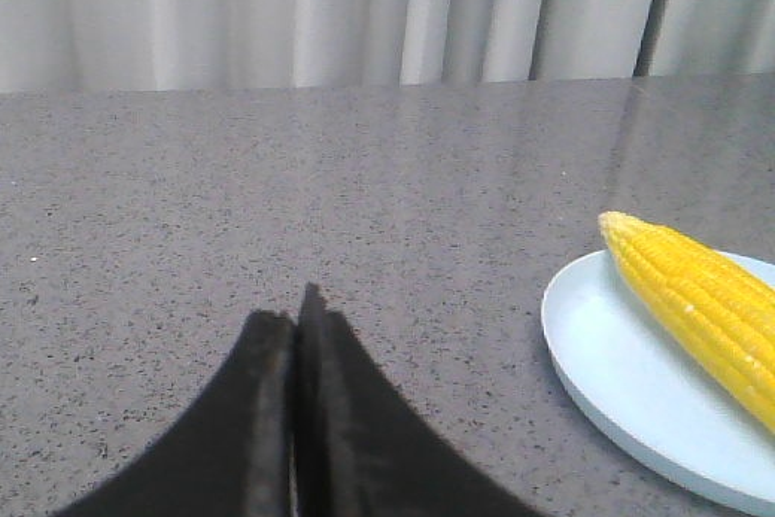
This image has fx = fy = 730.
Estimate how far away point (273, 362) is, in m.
0.10
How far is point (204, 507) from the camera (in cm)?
6.3
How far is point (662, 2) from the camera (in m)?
0.73
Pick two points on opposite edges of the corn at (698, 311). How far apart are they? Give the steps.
Real size ~ 5.0 cm
Opposite edges: (674, 336), (742, 268)
Size in the image = sqrt((742 - 674)**2 + (336 - 268)**2) = 96 px
